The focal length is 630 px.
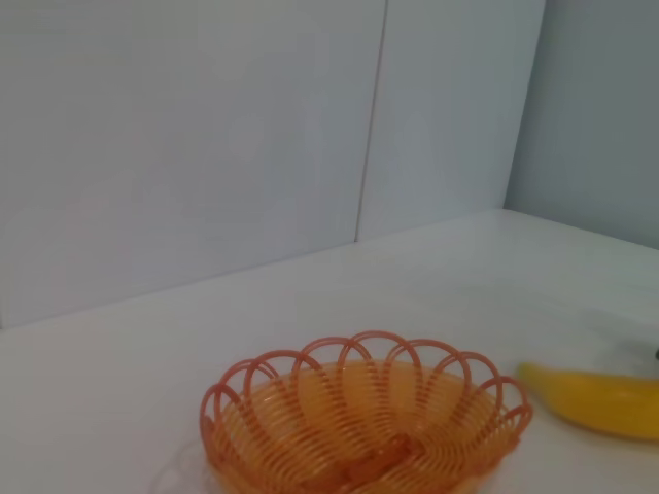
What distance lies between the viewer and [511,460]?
0.358 m

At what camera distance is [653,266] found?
75.7 centimetres

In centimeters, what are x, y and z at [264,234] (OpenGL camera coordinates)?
(-5.6, 1.5, -60.4)

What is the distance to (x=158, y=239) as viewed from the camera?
514mm

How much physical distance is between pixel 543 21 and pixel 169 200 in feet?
2.179

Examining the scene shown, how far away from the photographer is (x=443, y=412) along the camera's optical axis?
0.352 m

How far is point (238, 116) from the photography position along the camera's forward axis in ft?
1.754

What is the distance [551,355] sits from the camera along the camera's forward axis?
1.620 ft

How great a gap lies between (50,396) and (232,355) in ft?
0.389

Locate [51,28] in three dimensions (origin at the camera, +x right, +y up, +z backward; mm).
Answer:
(-171, 141, -401)

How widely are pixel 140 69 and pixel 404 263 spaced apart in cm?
34.2

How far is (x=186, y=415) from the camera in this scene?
1.213 ft

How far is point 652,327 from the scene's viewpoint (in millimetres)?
571

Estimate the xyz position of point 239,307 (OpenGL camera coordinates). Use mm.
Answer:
(-69, -48, -522)

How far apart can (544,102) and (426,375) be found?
69.0 cm

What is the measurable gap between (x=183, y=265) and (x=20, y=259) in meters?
0.140

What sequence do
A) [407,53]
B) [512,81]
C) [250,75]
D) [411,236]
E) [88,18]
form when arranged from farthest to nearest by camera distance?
[512,81]
[411,236]
[407,53]
[250,75]
[88,18]

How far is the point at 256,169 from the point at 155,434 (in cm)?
28.3

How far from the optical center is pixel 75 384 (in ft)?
1.278

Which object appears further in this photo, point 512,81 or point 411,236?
point 512,81

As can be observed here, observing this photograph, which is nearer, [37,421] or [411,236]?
[37,421]

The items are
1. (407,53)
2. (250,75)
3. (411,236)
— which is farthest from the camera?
(411,236)
